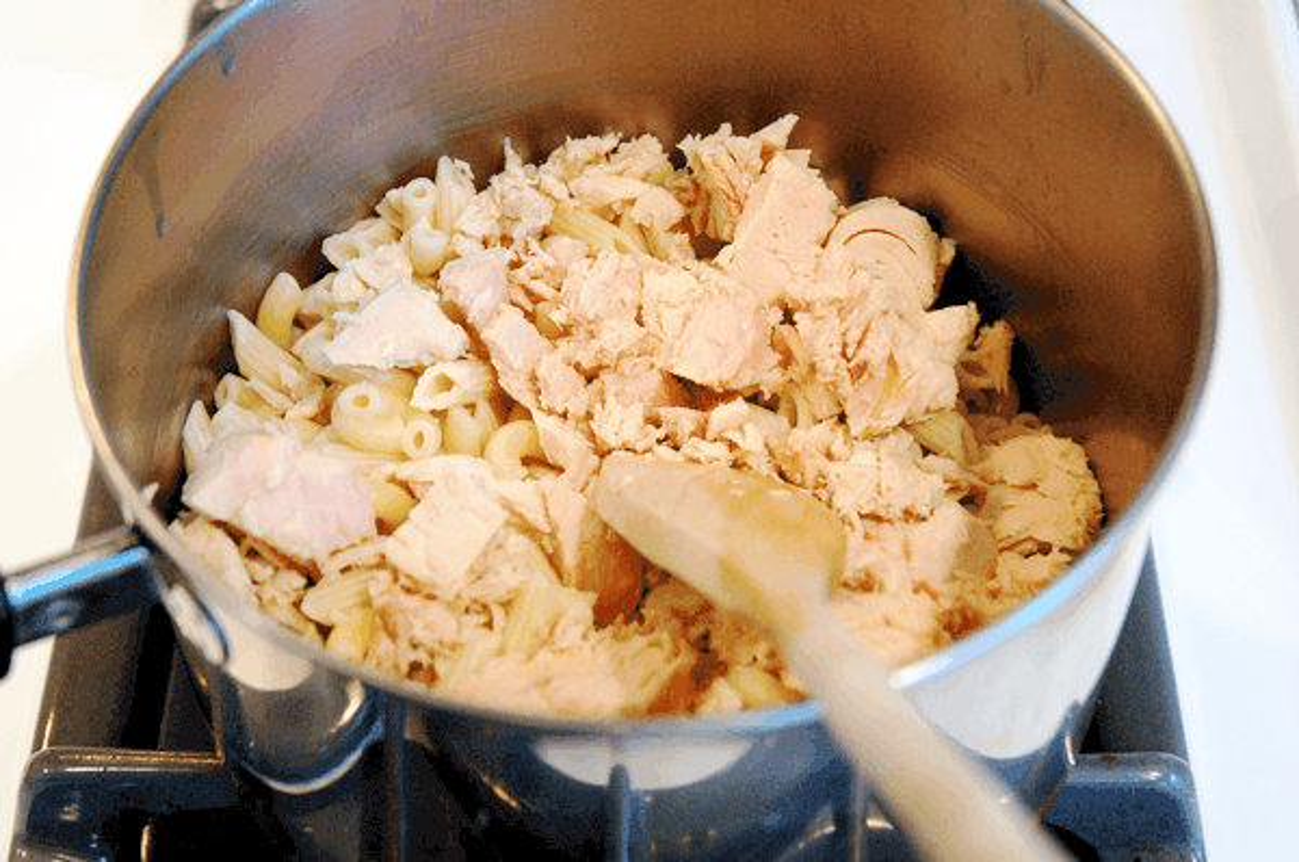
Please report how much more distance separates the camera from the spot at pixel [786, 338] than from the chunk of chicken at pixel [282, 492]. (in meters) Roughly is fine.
0.04 m
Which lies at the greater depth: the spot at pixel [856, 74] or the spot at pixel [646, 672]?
The spot at pixel [856, 74]
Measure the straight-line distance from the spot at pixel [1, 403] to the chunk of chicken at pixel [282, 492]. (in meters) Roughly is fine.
0.11 m
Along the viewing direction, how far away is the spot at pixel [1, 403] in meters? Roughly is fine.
0.32 m
